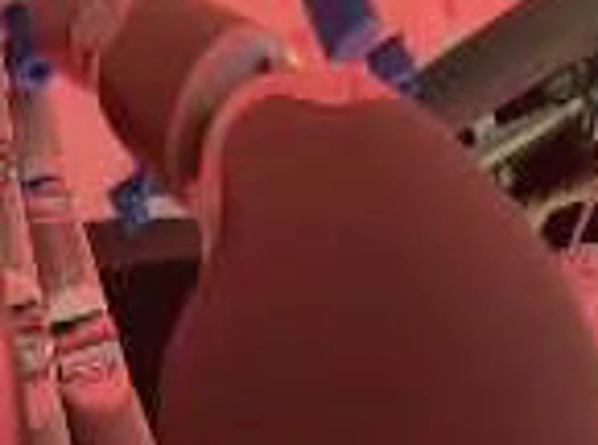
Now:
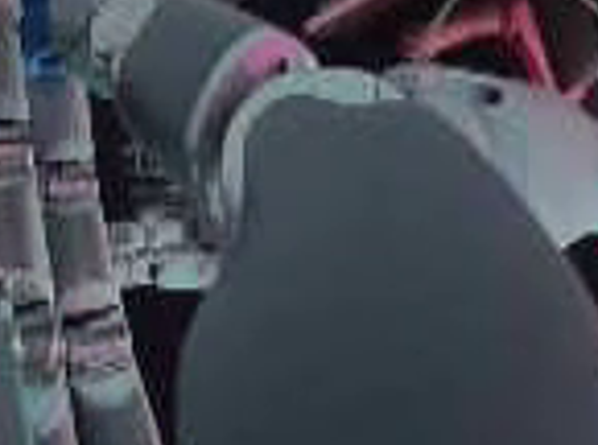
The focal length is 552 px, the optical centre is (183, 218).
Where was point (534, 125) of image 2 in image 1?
out of view
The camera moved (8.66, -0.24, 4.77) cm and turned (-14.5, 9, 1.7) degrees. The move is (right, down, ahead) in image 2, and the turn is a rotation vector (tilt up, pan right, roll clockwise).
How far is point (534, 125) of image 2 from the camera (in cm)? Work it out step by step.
In image 1: out of view, so can't triangulate
Depth by eye ~ 34.1 cm
